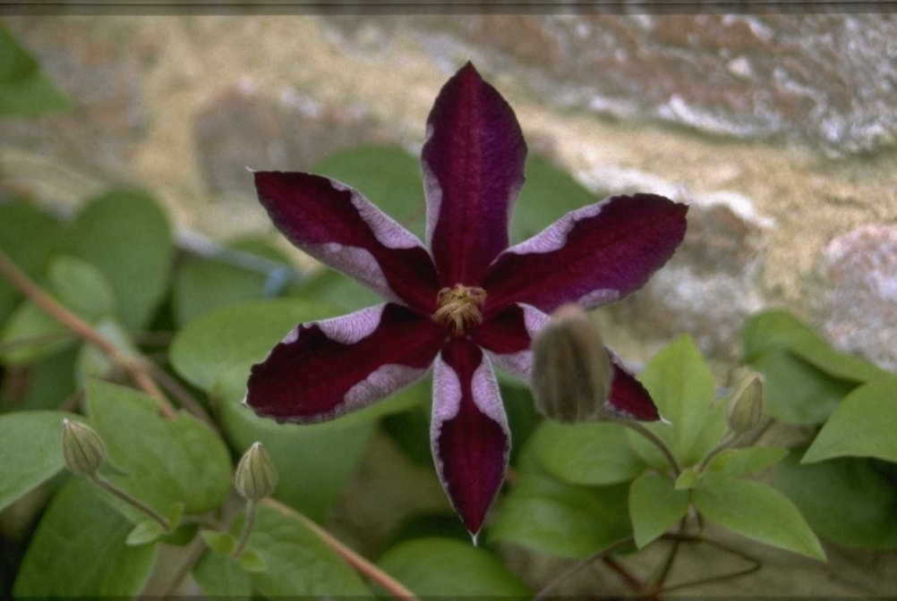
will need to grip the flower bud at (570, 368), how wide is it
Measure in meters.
To fit around the flower bud at (570, 368), the fingers should spread 0.016 m.
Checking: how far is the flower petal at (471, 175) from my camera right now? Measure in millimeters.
The distance between the lens and the flower petal at (471, 175) is 350 mm.
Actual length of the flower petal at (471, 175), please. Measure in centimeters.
Physically, the flower petal at (471, 175) is about 5.3 cm in length.
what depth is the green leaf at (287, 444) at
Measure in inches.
The green leaf at (287, 444) appears at a camera distance of 17.8 in.
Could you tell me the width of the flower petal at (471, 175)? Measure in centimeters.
The true width of the flower petal at (471, 175) is 2.4 cm.
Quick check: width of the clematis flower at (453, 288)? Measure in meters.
The real-world width of the clematis flower at (453, 288) is close to 0.109 m.
